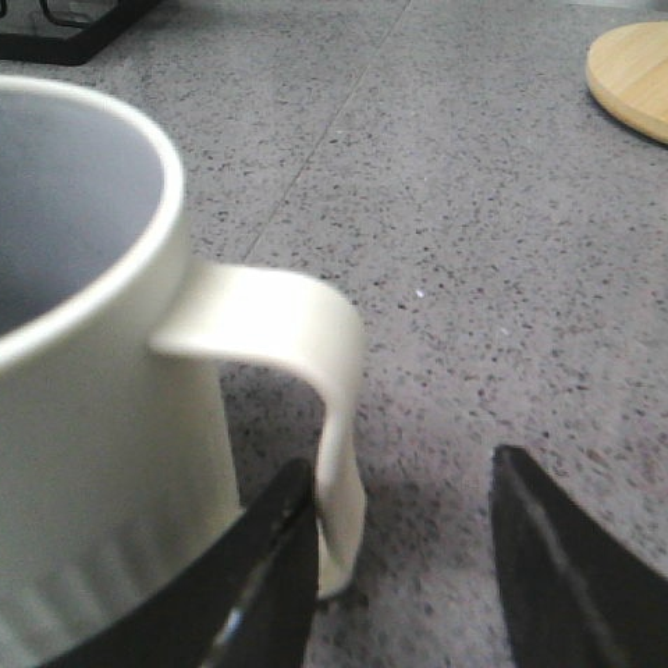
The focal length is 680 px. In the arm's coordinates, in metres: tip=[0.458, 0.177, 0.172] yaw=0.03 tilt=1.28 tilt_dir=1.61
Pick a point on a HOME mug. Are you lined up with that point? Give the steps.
HOME mug: at (98, 476)
Where the gripper would land if lowered straight down: (422, 616)
Gap right in the image ≈ -0.035 m
Gap up in the image ≈ -0.020 m (as if seen from straight overhead; perspective puts the point's pixel above the landing spot)
Image right, in the arm's axes = (cos(yaw), sin(yaw)) = (cos(0.03), sin(0.03)) = (1.000, 0.030)
Image up, in the arm's axes = (-sin(yaw), cos(yaw)) = (-0.030, 1.000)
Move = gap right × image right + gap up × image up = -0.035 × (1.000, 0.030) + (-0.020) × (-0.030, 1.000) = (-0.034, -0.021) m
Goal = tip + move = (0.458, 0.177) + (-0.034, -0.021) = (0.424, 0.156) m
Length of the move = √((-0.034)² + (-0.021)²) = 0.040 m
Lined up (within 0.02 m)? 0.040 ≥ 0.02, so no
